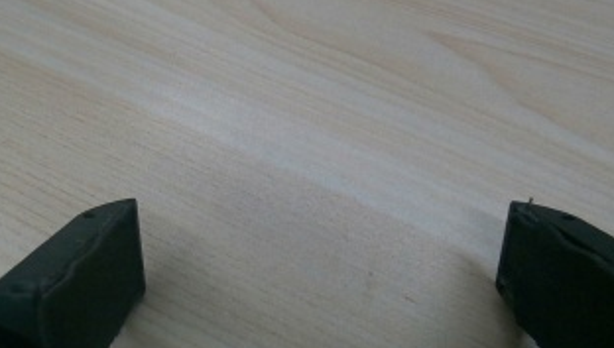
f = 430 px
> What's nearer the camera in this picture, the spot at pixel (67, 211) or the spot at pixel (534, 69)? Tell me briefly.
The spot at pixel (67, 211).
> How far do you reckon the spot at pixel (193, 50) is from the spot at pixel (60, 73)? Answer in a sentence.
I'd say 4.3 cm.
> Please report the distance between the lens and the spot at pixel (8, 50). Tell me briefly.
Maybe 13.6 cm.
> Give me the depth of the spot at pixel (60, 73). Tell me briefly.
Estimated at 13.2 cm.
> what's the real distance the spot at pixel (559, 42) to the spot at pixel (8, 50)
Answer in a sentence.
The distance is about 18.3 cm.
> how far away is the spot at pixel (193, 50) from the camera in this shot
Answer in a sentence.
It's about 14.0 cm away.
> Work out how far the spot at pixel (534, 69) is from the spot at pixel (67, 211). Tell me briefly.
~14.5 cm
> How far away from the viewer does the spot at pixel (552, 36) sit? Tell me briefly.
15.0 cm or so.
